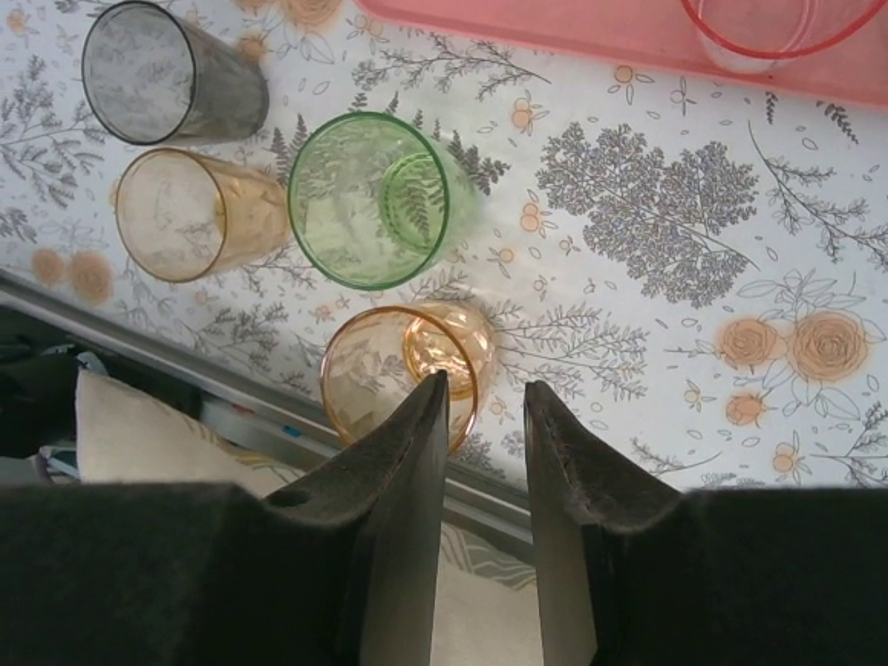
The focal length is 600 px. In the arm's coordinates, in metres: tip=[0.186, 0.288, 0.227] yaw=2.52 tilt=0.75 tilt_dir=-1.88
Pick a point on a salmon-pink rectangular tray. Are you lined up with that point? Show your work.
Salmon-pink rectangular tray: pixel (607, 3)
Spot straight below the gripper: (590, 290)
Error right in the image ≈ 0.005 m
Error up in the image ≈ 0.156 m
Image right, in the arm's axes = (cos(yaw), sin(yaw)) = (cos(2.52), sin(2.52)) = (-0.813, 0.582)
Image up, in the arm's axes = (-sin(yaw), cos(yaw)) = (-0.582, -0.813)
Move = error right × image right + error up × image up = 0.005 × (-0.813, 0.582) + 0.156 × (-0.582, -0.813) = (-0.095, -0.124) m
Goal = tip + move = (0.186, 0.288) + (-0.095, -0.124) = (0.091, 0.164) m
Length of the move = √((-0.095)² + (-0.124)²) = 0.156 m
Lined up (within 0.02 m)? 0.156 ≥ 0.02, so no
